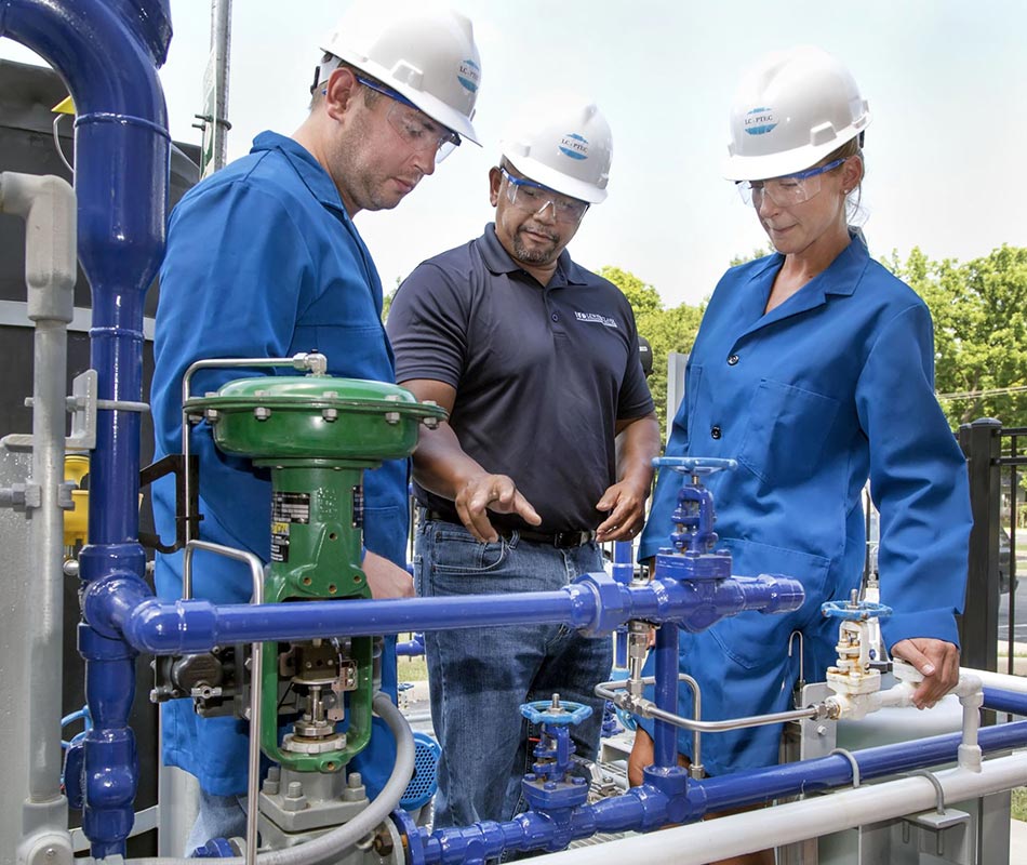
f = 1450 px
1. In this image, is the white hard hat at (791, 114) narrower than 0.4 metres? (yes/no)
yes
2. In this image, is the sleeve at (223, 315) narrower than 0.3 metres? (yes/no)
yes
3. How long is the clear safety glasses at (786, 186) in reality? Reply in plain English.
around 0.19 metres
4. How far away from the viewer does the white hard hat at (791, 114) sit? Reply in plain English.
Somewhere near 2.45 metres.
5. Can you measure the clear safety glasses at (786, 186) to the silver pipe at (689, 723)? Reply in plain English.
Roughly 0.95 metres.
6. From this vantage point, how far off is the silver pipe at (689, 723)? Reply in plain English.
I'd say 2.10 metres.
